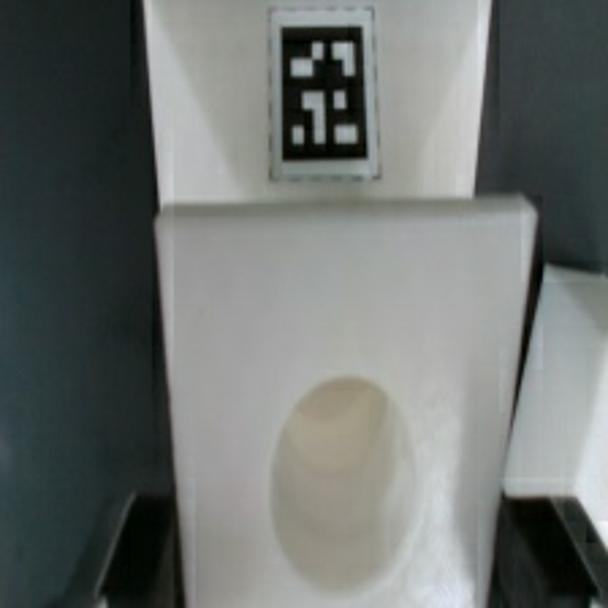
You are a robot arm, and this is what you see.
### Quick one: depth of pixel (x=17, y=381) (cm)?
13.4 centimetres

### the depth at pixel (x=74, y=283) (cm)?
12.9 centimetres

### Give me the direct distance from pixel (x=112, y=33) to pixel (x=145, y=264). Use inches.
1.4 inches

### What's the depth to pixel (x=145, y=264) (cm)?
12.8 centimetres

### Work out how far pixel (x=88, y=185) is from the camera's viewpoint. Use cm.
12.3 centimetres

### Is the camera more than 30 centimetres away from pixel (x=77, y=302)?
Nope

